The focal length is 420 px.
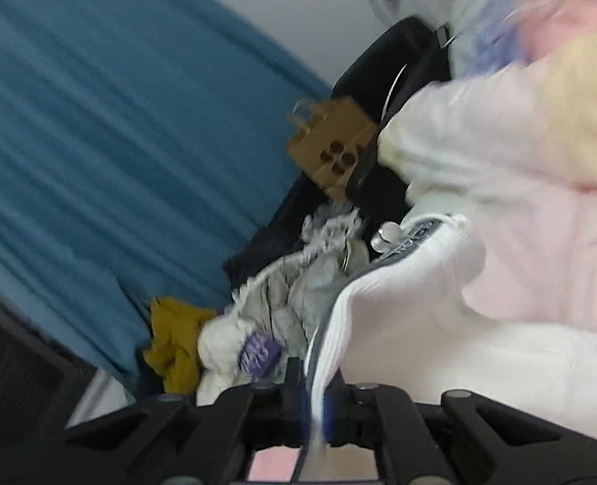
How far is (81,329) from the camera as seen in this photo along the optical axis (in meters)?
1.199

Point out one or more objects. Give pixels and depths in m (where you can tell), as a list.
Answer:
- mustard cloth (175,339): 1.042 m
- white cloth (499,361)
- brown paper bag (330,145): 1.402 m

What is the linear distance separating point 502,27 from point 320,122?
3.031ft

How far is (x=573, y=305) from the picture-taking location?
25.6cm

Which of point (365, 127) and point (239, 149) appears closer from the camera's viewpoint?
point (365, 127)

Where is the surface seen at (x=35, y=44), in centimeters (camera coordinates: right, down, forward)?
(-106.0, -81.5, 134.1)

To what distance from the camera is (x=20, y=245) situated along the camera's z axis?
3.991 ft

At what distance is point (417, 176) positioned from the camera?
0.570 meters

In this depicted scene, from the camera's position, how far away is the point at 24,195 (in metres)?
1.270

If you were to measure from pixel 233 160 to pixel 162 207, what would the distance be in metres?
0.328

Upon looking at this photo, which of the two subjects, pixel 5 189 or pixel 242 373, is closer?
pixel 242 373

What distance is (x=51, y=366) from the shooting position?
1.391 metres

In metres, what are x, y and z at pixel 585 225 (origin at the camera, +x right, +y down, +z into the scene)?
(0.235, -0.018, 0.292)

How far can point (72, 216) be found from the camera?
4.359 feet

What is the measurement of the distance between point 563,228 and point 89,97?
5.166ft

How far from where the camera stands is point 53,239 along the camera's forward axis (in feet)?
4.132

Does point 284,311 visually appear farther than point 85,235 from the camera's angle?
No

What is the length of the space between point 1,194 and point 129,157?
49.6 cm
